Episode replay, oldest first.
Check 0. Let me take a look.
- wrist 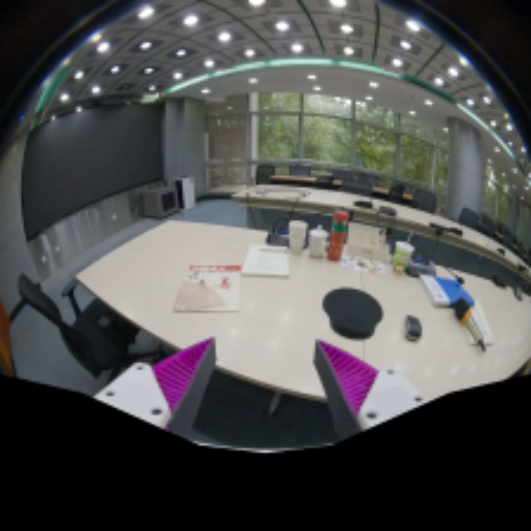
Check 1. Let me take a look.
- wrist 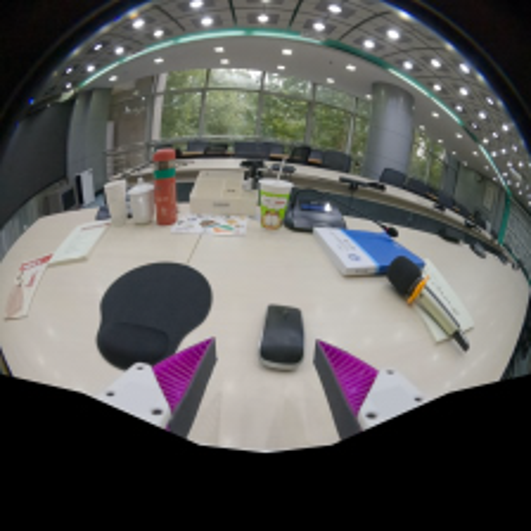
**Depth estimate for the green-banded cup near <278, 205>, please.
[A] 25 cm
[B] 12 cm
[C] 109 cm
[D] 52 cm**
[D]

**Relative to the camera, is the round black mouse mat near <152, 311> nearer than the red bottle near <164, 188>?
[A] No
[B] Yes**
[B]

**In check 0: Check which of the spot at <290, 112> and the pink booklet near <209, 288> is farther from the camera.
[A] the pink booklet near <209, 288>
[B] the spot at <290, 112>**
[B]

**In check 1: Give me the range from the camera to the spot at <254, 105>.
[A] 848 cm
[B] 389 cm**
[B]

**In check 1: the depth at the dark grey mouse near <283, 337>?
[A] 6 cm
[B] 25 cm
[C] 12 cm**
[B]

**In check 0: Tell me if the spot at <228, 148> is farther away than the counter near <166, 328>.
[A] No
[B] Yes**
[B]

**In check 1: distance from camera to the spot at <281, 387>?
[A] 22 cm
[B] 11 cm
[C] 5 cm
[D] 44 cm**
[A]

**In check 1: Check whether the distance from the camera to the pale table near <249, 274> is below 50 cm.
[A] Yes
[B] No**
[A]

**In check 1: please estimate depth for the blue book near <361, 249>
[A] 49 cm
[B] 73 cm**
[A]

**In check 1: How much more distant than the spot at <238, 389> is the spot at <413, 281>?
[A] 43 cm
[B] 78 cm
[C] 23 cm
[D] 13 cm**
[D]

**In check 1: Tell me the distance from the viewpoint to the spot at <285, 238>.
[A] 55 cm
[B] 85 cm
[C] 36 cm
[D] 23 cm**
[A]

